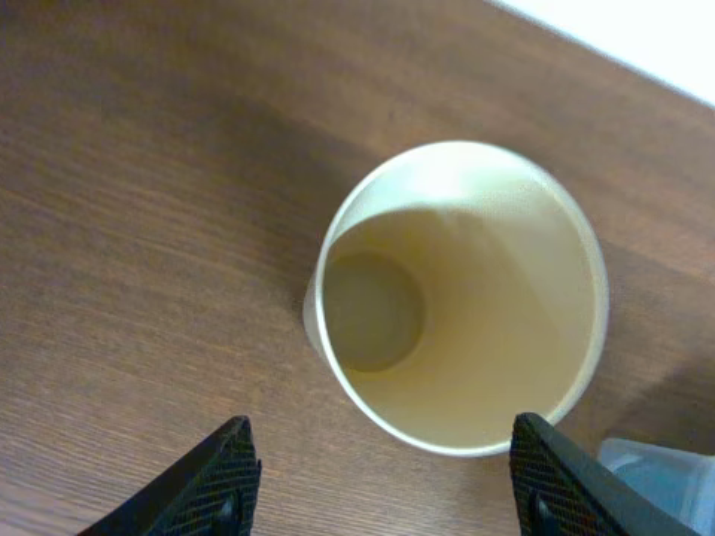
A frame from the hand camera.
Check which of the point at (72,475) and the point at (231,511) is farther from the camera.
The point at (72,475) is the farther one.
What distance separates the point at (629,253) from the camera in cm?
Around 34.7cm.
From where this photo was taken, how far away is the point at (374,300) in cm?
Close to 30.9cm.
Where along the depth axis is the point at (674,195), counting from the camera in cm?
36.2cm, roughly.
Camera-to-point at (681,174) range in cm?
It's about 36.7cm away.
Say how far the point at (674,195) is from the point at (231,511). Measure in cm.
40.1cm or so.
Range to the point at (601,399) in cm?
I'd say 32.6cm.
